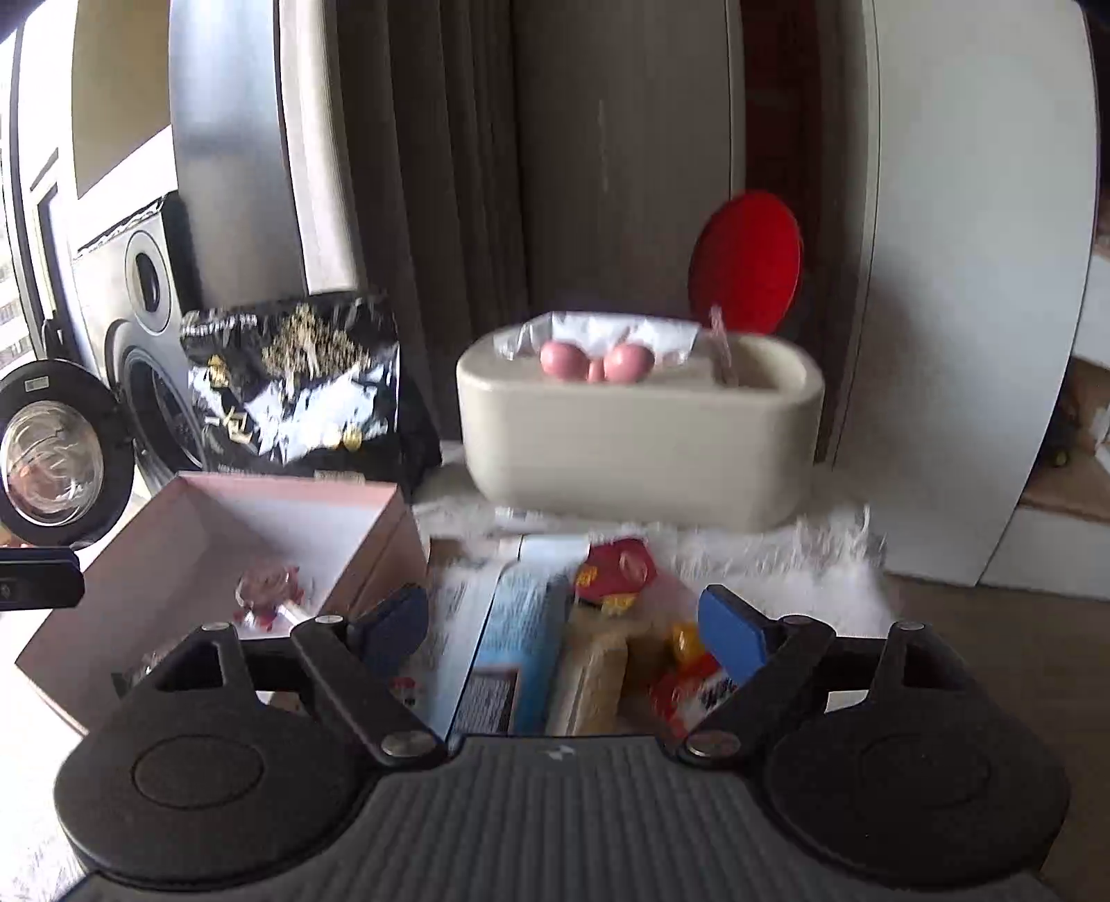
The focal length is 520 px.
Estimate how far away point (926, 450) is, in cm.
77.7
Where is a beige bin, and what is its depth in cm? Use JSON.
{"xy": [639, 445], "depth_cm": 30.3}
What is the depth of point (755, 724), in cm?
6.1
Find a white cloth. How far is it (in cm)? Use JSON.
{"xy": [798, 556], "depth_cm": 29.8}
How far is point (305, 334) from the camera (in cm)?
33.5
